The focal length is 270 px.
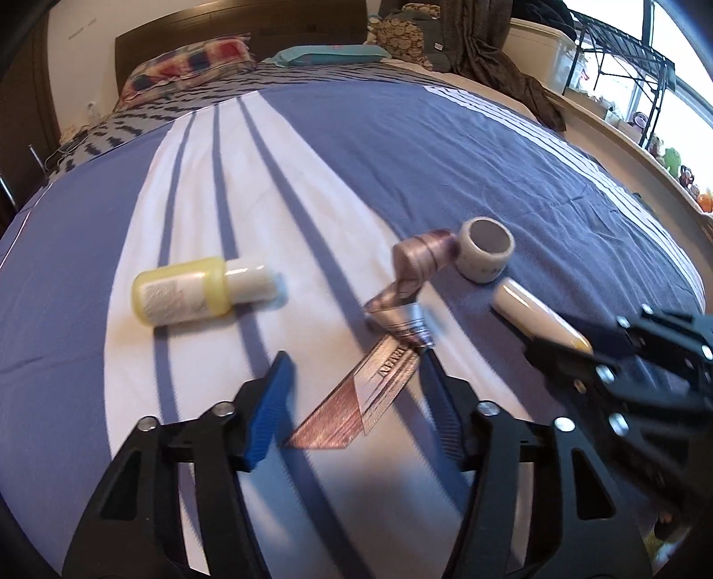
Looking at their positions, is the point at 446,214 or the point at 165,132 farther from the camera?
the point at 165,132

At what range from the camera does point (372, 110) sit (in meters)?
0.37

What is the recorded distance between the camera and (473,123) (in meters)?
0.41

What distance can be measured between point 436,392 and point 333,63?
136.1 cm

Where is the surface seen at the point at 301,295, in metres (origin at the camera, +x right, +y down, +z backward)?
(-0.030, 0.004, -0.143)

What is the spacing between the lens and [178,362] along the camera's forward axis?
0.11 meters

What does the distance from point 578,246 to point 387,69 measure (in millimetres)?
1144

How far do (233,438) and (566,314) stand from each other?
0.596 ft

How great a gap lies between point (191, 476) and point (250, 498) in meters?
0.03

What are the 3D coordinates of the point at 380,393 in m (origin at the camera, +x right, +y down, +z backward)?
(0.010, 0.045, -0.112)

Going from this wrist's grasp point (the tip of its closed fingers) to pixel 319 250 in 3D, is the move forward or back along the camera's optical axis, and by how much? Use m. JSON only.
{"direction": "forward", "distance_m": 0.032}

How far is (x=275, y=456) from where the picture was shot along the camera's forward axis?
0.09 m

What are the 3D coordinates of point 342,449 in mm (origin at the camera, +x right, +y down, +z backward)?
(-6, 65, -97)

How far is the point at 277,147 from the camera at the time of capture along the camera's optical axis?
26.1cm

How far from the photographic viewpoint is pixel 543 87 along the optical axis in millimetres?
681

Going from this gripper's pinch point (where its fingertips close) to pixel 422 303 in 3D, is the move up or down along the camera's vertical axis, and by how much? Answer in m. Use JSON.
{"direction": "up", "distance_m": 0.027}

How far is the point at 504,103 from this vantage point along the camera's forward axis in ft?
2.31

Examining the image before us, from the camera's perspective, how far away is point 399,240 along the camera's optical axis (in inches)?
6.70

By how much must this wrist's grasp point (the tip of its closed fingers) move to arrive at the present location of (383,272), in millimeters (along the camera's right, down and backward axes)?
(15, -43, -22)

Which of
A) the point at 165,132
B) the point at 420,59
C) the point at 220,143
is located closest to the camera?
the point at 220,143

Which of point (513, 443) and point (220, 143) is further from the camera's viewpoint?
point (220, 143)

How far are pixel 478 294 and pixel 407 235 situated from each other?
59mm

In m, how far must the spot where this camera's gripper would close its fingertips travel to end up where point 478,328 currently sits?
0.06

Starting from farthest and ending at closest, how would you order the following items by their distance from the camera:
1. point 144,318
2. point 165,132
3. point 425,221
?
point 165,132 > point 425,221 > point 144,318

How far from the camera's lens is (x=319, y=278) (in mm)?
150

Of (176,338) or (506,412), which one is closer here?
(506,412)

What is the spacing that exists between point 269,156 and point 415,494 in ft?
0.96
